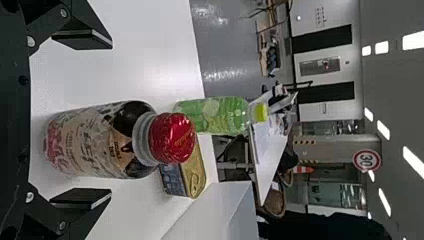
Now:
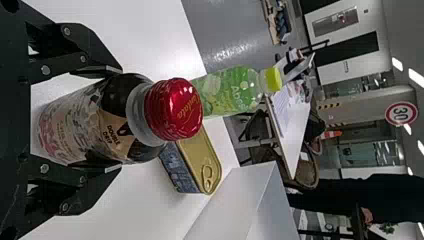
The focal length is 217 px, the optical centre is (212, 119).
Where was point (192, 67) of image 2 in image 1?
[193, 87]
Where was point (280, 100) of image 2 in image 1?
[261, 129]
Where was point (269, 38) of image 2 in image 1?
[259, 69]
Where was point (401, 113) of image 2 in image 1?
[367, 160]
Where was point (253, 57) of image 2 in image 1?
[242, 84]
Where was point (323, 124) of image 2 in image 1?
[296, 158]
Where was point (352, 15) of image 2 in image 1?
[335, 63]
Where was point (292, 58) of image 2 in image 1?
[277, 92]
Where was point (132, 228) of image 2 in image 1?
[126, 216]
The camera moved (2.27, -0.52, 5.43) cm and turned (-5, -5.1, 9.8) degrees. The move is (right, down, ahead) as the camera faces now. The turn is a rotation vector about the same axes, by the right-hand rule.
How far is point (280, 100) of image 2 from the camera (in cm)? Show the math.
Same point in image 1: (261, 129)
Lens distortion: small
Corrected for the turn = (261, 129) rotated by (5, 5.1, -9.8) degrees = (281, 100)
Disparity in x = 281 - 280 = 1 px, too small to triangulate
Depth: about 119.8 cm
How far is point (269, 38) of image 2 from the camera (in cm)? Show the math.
Same point in image 1: (259, 69)
Lens distortion: small
Corrected for the turn = (259, 69) rotated by (5, 5.1, -9.8) degrees = (270, 38)
Disparity in x = 270 - 269 = 1 px, too small to triangulate
Depth: about 418.4 cm
